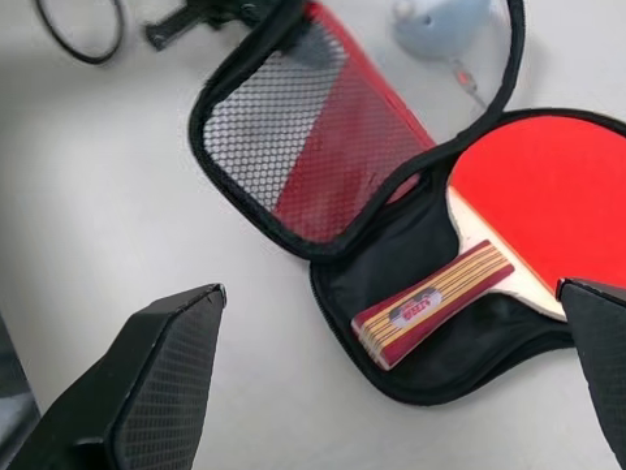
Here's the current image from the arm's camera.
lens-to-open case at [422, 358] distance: 27.3 centimeters
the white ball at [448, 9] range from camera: 36.7 centimeters
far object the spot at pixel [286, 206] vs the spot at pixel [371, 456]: the spot at pixel [286, 206]
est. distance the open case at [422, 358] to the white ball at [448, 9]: 24.9 centimeters
